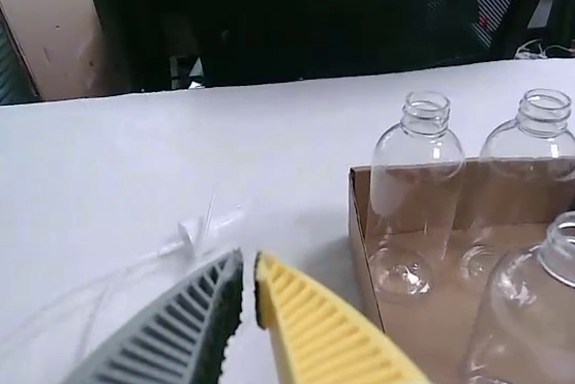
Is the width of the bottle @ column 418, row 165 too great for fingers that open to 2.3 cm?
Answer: yes
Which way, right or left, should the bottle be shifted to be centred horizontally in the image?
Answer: left
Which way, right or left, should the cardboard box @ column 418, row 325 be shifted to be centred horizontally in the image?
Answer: left
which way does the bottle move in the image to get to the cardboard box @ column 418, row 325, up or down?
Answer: down
